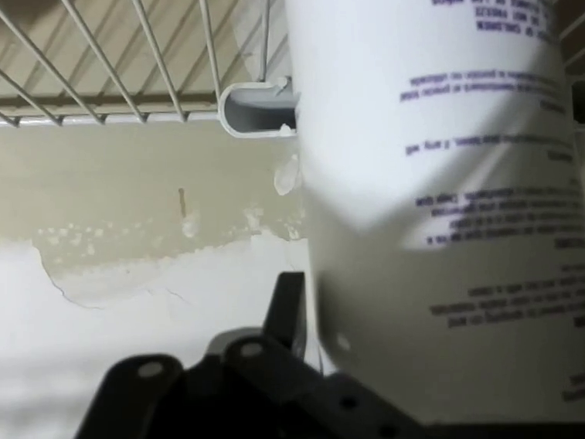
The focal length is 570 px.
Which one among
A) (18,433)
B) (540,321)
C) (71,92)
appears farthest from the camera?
(18,433)

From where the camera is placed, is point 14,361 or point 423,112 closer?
point 423,112

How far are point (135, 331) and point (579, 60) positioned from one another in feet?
1.07

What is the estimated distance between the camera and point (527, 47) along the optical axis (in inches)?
5.44

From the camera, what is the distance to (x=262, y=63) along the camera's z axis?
0.30 m

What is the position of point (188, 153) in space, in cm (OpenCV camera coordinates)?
(-7.2, -4.6, 40.9)

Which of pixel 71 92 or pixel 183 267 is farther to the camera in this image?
pixel 183 267

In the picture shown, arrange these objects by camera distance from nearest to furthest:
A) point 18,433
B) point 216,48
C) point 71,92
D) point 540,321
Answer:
point 540,321
point 216,48
point 71,92
point 18,433

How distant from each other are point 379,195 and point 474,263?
0.03 meters

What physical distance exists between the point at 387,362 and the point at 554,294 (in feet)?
0.14

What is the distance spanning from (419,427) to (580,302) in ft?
0.24

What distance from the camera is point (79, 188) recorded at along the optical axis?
0.40 metres

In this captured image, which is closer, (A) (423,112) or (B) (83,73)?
(A) (423,112)

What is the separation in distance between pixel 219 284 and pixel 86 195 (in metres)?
0.11

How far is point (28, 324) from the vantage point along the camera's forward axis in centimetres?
39.1

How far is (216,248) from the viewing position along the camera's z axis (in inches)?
15.96

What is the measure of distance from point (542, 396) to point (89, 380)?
33.2 centimetres

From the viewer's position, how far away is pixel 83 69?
0.31 meters

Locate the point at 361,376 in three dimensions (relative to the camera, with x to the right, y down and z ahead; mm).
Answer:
(17, 38, 137)

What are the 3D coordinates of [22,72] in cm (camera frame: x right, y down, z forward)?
(-13.8, -7.6, 30.9)

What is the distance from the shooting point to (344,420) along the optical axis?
8.6 centimetres

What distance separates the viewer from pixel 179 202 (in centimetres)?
40.7

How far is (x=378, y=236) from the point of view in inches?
5.34
